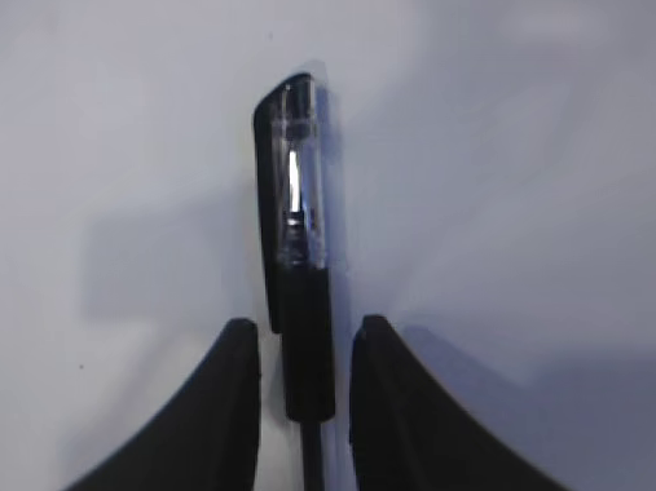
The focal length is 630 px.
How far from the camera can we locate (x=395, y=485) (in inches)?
3.07

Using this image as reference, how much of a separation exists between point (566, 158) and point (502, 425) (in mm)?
56

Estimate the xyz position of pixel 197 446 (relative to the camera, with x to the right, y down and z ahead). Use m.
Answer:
(-0.016, 0.024, 0.078)

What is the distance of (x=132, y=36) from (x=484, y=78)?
0.07 metres

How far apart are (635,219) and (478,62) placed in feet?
0.14

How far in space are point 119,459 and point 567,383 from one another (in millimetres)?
94

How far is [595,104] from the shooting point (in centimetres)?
12.7

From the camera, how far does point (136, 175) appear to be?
0.13 m

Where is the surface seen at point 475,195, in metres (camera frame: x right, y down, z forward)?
(0.030, -0.010, 0.130)

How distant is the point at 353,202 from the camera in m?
0.13

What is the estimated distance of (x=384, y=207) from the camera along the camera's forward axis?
13.1cm

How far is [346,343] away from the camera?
13.5 cm

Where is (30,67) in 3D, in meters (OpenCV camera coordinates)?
(-0.062, -0.037, 0.130)

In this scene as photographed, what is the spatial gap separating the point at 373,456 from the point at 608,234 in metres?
0.07

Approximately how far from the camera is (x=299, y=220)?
0.412 feet

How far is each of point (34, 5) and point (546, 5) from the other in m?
0.10

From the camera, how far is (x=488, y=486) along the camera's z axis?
0.07 m

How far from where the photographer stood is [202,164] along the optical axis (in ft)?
0.43
